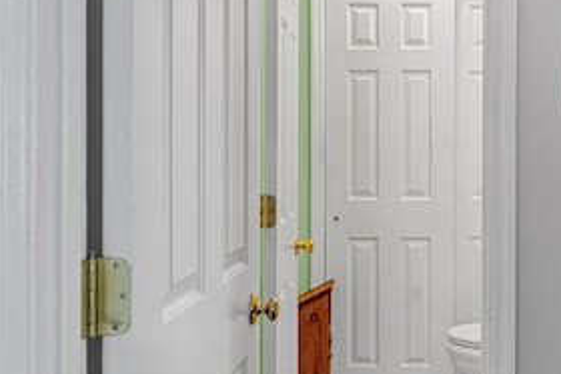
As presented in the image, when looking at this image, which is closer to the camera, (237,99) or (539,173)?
(237,99)

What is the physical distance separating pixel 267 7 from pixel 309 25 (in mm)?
1758

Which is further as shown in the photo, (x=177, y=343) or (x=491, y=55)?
(x=491, y=55)

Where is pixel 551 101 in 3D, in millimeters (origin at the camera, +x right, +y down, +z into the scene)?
(657, -209, 2081)

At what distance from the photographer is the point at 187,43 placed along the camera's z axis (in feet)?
4.38

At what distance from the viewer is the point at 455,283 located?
166 inches

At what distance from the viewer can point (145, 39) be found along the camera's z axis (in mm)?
1102

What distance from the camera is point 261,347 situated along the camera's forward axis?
7.67 feet

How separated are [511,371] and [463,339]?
1.68m

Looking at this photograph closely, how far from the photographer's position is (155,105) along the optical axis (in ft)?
3.79

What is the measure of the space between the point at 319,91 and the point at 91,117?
10.3ft

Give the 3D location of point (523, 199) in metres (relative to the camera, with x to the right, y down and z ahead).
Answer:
(0.59, 0.03, 2.09)

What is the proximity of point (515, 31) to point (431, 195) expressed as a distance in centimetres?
218

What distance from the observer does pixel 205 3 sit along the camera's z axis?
145 centimetres

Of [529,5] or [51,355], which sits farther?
[529,5]

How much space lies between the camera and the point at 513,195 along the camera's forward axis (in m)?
2.07

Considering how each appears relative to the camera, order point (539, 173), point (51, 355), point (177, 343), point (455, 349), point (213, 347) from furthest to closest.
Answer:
point (455, 349) > point (539, 173) > point (213, 347) > point (177, 343) > point (51, 355)

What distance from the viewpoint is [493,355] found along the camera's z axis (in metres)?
2.10

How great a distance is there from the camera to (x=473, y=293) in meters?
4.18

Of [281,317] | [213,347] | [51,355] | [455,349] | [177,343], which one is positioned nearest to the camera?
[51,355]

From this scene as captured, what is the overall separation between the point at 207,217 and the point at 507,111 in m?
0.93

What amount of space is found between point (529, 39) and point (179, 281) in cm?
119

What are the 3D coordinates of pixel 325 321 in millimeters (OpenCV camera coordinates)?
(210, 615, 4060)
